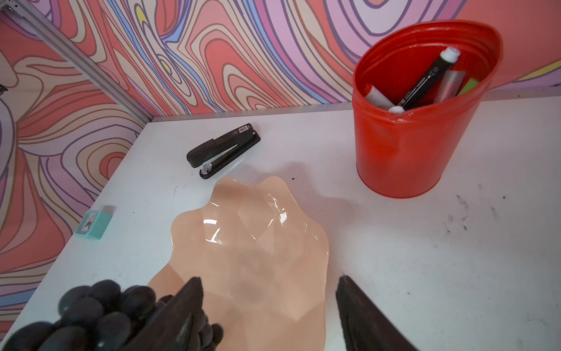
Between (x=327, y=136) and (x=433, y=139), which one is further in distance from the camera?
(x=327, y=136)

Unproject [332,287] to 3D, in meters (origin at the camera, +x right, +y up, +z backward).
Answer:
(0.078, -0.132, -0.246)

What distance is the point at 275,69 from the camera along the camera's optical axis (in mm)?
403

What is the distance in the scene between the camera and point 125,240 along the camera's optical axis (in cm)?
43.9

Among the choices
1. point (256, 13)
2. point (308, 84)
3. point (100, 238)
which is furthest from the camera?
point (100, 238)

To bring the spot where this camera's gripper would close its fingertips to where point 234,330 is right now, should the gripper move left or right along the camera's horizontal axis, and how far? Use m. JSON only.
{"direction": "left", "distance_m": 0.045}

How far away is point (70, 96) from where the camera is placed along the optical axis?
559 millimetres

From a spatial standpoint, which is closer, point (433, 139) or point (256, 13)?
point (433, 139)

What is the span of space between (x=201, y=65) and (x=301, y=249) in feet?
1.438

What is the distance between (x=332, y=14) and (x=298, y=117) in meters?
0.167

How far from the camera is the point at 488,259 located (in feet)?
0.674

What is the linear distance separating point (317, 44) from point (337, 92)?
3.81 inches

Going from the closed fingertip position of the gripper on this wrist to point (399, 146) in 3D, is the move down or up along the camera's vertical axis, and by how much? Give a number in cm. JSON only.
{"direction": "up", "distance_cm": 7.6}

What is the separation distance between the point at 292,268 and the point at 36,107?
73.3 centimetres

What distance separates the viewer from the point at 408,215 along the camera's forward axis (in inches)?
9.93

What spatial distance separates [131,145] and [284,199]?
681mm

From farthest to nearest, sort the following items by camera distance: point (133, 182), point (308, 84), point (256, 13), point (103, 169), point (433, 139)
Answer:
point (103, 169), point (133, 182), point (308, 84), point (256, 13), point (433, 139)

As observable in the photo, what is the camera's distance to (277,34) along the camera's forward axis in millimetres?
346

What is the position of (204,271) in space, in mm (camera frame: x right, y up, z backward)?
(-102, -140, -306)

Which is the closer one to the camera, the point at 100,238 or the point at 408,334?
the point at 408,334

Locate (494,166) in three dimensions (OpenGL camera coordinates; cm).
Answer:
(27.7, 1.0, -24.2)

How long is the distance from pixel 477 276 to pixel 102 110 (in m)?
0.906

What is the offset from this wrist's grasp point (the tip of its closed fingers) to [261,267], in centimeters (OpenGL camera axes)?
(-1.1, -7.6, -19.3)

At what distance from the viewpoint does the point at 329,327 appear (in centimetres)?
22.9

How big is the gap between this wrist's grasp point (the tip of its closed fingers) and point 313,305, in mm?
145

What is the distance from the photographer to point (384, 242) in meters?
0.248

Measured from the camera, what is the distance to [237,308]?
27.3 centimetres
